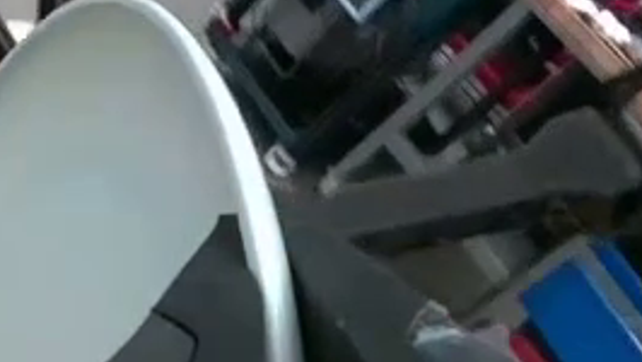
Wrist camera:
Tell me the distance between the camera and the spot at pixel (150, 211). Reply in plain English.

About 0.14 meters.

Report the depth difference of the spot at pixel (249, 34) with respect to the spot at pixel (56, 90). Reply in plain English.

By about 2.28 meters.

Are the camera and the spot at pixel (423, 266) less than 1.3 meters apart?

nope

How much distance lies between the spot at pixel (249, 34) and the spot at pixel (331, 141), point to point? Reply in plain English.

That's roughly 0.45 meters.

Depth of the spot at pixel (331, 141) from the viewer? Reply in plain English.

2.63 meters, roughly.

What is the distance between the camera and the spot at pixel (360, 117)? Reply in plain English.

I'd say 2.59 meters.

Could you estimate how far the spot at pixel (278, 27) is from the camera? Reply in plain English.

Close to 2.38 meters.

